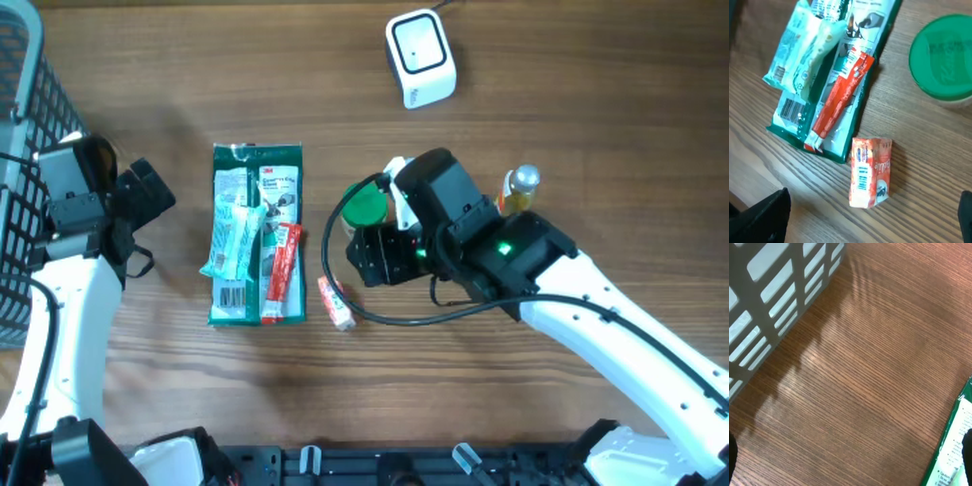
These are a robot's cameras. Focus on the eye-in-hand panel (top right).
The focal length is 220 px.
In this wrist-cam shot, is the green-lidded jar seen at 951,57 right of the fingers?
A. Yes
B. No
A.
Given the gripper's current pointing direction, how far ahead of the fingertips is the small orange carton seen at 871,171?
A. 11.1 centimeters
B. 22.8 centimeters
A.
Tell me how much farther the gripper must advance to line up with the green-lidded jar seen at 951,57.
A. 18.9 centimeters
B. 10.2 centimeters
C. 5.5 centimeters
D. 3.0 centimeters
B.
